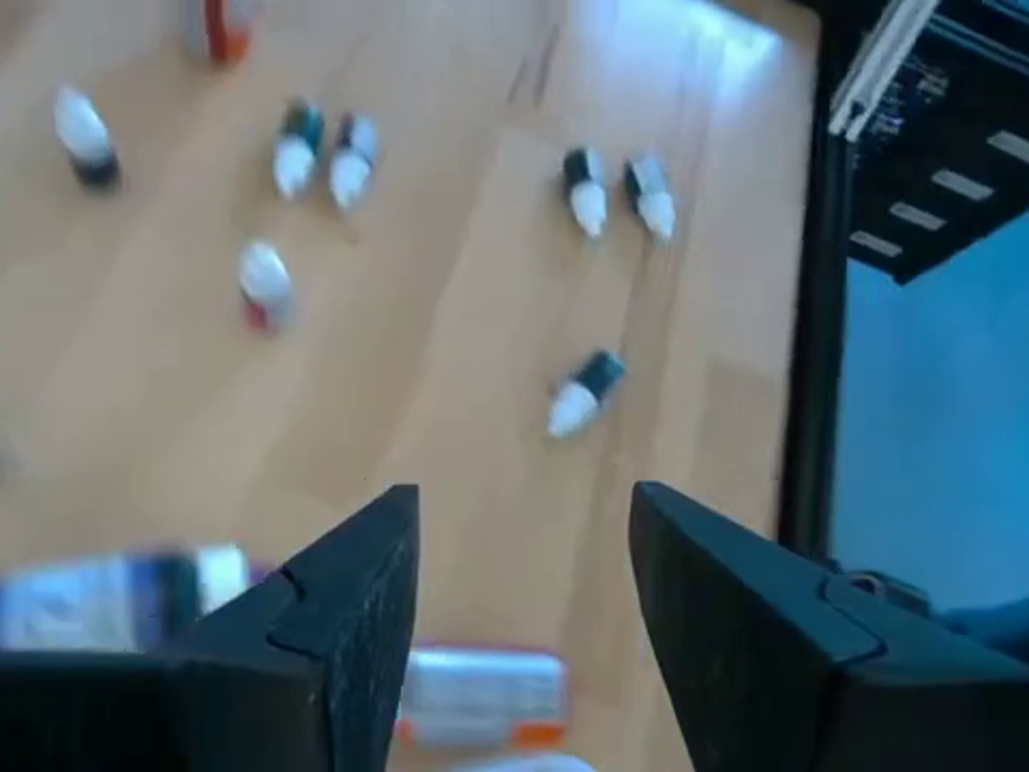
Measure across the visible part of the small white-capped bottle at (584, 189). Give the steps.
Actual size ≈ 4.9 cm
Endpoints: (578, 148), (592, 237)
Size in pixels = sqrt((592 - 578)^2 + (237 - 148)^2) = 90 px
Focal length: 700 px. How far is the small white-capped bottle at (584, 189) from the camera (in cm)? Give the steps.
Depth = focal length * actual size / size in pixels = 700 * 4.9 / 90 = 38.1 cm
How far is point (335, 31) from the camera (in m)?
0.379
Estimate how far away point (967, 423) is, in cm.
121.5
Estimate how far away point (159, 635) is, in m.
0.233
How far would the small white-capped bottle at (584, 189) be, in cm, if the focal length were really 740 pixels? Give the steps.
Depth = focal length * actual size / size in pixels = 740 * 4.9 / 90 = 40.3 cm
